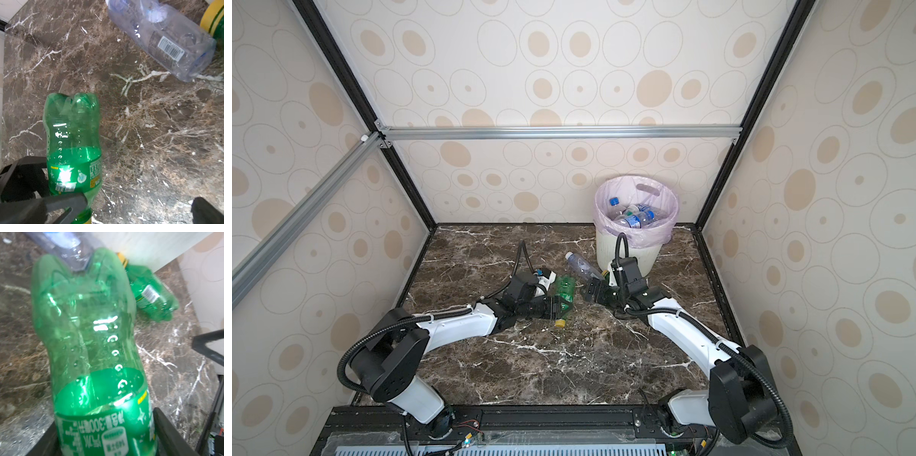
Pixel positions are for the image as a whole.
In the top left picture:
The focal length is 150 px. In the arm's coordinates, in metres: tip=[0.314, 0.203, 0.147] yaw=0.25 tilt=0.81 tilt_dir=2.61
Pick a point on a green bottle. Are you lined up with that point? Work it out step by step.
Green bottle: at (73, 136)
Where the gripper would land, going straight down: (177, 166)
Error right in the image ≈ -0.070 m
Error up in the image ≈ 0.038 m
Image right, in the arm's axes = (cos(yaw), sin(yaw)) = (cos(0.25), sin(0.25)) = (0.969, 0.247)
Image up, in the arm's axes = (-sin(yaw), cos(yaw)) = (-0.247, 0.969)
Move = error right × image right + error up × image up = -0.070 × (0.969, 0.247) + 0.038 × (-0.247, 0.969) = (-0.077, 0.020) m
Target = tip + move = (0.314, 0.203) + (-0.077, 0.020) = (0.237, 0.223) m
Length of the move = √((-0.077)² + 0.020²) = 0.080 m
Lined up (within 0.02 m)? 0.080 ≥ 0.02, so no
